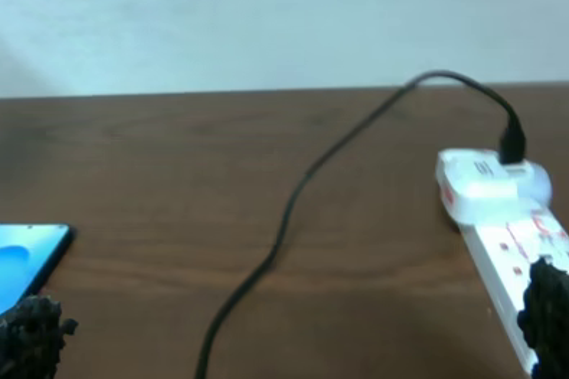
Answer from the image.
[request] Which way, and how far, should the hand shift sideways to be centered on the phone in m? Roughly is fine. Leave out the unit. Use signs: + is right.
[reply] -0.20
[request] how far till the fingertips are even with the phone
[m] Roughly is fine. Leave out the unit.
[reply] 0.20
